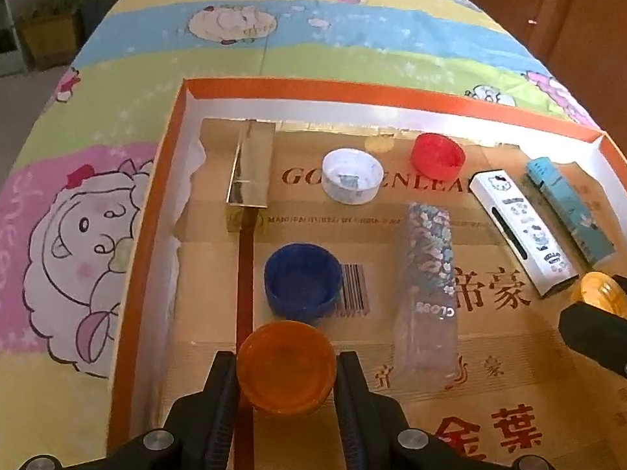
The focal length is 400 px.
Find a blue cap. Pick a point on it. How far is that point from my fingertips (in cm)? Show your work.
Where the fingertips would meet: pixel (289, 363), depth ≈ 13.1 cm
Blue cap: pixel (301, 279), depth ≈ 15.6 cm
Ahead = object depth - fingertip depth = 15.6 - 13.1 = 2.5 cm
Right of the fingertips ≈ 0.4 cm
Down from the fingertips ≈ -2.7 cm
Total distance = sqrt(ahead^2 + right^2 + down^2) = sqrt(2.5^2 + 0.4^2 + (-2.7)^2) = 3.7 cm
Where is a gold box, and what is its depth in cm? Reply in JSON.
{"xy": [249, 176], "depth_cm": 17.8}
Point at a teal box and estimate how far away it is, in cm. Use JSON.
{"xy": [565, 211], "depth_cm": 19.9}
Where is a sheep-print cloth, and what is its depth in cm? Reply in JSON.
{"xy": [50, 238], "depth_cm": 17.5}
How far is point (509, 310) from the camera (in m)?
0.166
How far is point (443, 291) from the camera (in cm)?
14.5
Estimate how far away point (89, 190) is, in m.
0.194
